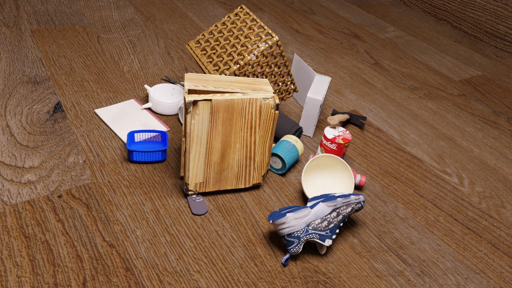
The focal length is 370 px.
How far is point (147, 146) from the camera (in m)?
1.040
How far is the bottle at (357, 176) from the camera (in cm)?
110.9
